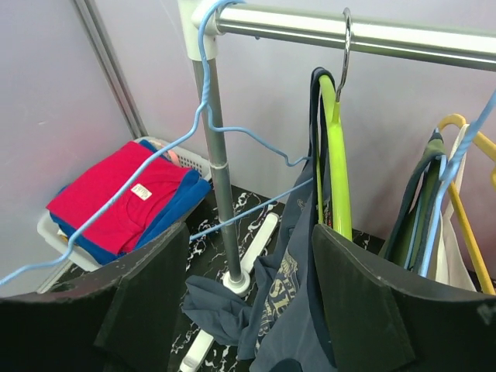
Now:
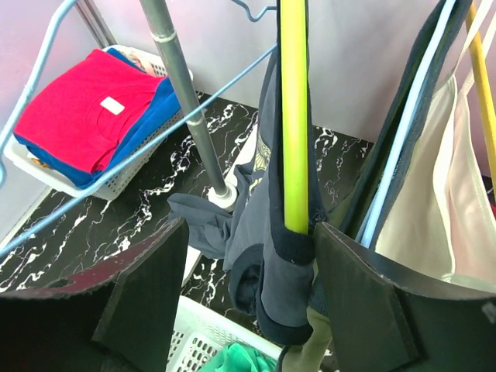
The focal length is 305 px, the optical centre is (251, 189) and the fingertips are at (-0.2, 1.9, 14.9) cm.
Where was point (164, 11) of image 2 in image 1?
[222, 149]
